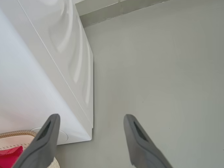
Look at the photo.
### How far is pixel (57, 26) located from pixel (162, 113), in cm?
Roughly 34.6 cm

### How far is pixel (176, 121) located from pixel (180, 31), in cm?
Roughly 39.3 cm

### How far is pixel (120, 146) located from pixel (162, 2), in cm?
Roughly 75.4 cm

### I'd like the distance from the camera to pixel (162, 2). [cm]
Roughly 86.1 cm

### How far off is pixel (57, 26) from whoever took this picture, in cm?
Roughly 33.8 cm

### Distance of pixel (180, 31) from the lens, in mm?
Roughly 675 mm

